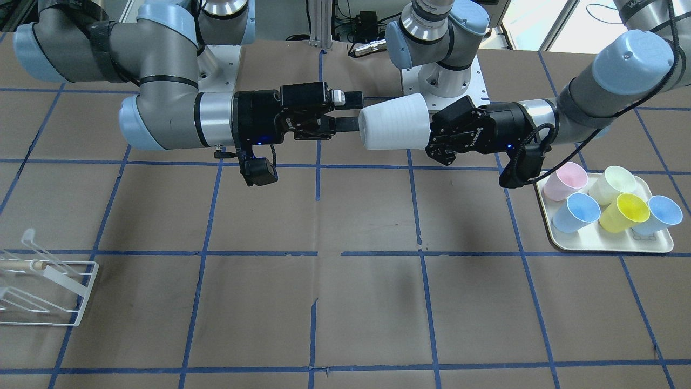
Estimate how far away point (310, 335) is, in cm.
76.7
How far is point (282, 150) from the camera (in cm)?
99.1
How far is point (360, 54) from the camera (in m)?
1.161
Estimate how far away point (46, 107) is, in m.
1.030
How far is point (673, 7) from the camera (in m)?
0.513
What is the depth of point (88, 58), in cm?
49.1
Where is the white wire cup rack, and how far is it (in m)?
(36, 289), 0.781 m
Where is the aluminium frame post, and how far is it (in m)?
(320, 11), 1.090 m
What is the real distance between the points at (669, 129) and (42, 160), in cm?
170.8
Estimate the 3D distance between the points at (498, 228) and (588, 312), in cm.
25.4
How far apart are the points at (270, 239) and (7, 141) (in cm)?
73.3
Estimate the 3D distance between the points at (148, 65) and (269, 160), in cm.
49.0
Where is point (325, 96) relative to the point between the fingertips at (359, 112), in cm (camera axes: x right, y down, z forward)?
-4.5, -0.3, -7.1
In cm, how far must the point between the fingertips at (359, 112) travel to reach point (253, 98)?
14.7
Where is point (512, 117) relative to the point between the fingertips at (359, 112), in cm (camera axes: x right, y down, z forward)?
22.3, 0.4, 1.4
